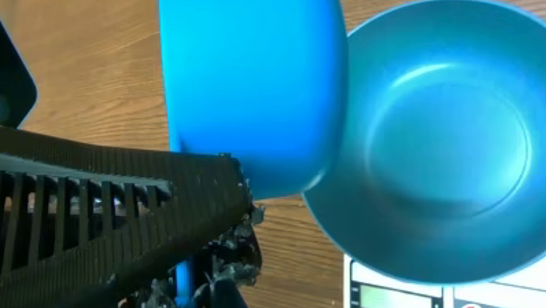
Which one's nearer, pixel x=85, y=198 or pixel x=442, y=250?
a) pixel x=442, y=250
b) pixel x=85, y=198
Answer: b
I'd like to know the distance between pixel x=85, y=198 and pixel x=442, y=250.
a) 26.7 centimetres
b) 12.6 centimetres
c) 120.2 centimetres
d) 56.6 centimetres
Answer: a
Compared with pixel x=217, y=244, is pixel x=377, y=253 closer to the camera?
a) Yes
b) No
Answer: b
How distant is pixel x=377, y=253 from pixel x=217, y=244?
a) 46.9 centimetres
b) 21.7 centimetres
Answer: b
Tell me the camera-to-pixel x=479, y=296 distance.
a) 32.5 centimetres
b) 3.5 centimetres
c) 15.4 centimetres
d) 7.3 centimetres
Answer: a
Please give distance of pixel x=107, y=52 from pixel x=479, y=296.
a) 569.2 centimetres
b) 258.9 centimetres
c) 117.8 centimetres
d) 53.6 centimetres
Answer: d
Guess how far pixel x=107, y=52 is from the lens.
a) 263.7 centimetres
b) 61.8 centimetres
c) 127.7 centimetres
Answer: b
